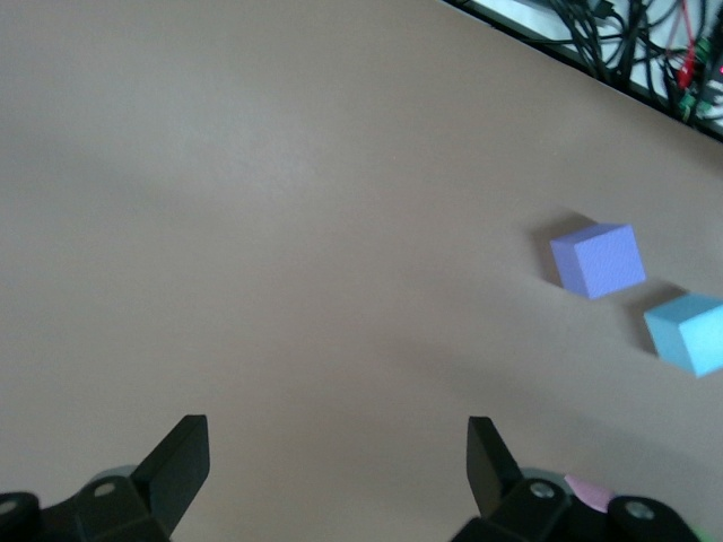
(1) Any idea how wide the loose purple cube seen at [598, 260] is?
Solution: Edge to edge, the loose purple cube seen at [598, 260] spans 0.08 m.
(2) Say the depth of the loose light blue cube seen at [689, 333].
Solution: By my estimate, the loose light blue cube seen at [689, 333] is 0.45 m from the camera.
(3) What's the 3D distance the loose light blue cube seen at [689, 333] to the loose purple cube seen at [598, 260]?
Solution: Straight-line distance, the loose light blue cube seen at [689, 333] to the loose purple cube seen at [598, 260]: 0.13 m.
